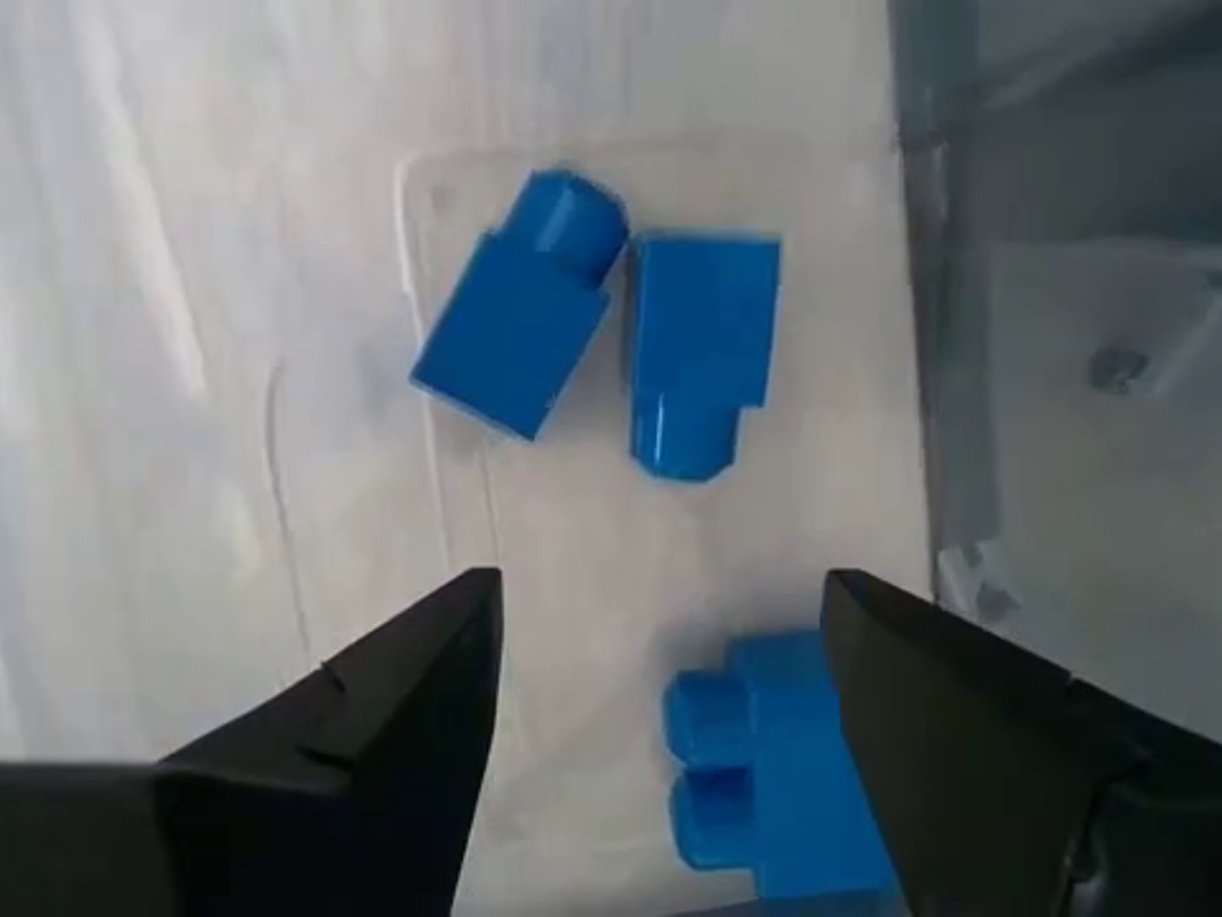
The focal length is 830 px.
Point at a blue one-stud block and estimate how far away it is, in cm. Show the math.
Location: (523, 309)
Endpoints: (470, 412), (591, 185)
Size in the image = sqrt((591 - 470)**2 + (412 - 185)**2) = 257 px
Real size ~ 5.7 cm
Distance = focal length * real size / size in the image = 830 * 5.7 / 257 = 18.4 cm
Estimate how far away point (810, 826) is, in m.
0.220
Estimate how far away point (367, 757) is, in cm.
6.0
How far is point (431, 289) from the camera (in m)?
0.215
